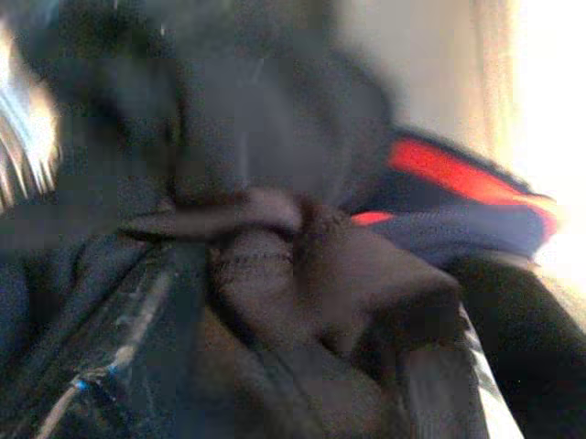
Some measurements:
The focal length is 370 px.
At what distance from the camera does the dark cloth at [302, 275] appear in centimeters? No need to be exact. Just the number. 9
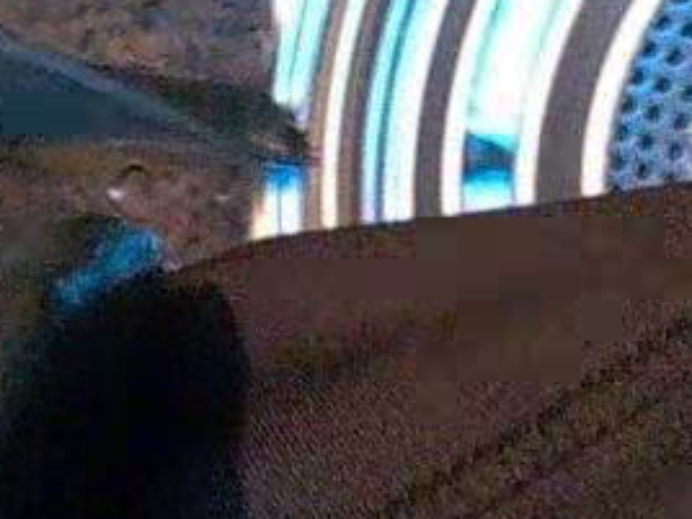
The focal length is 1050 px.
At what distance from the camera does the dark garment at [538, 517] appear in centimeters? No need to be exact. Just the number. 8
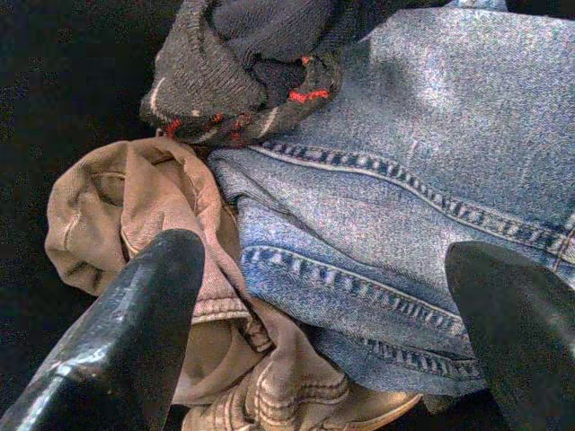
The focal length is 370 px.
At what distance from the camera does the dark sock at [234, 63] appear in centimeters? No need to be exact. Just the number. 15
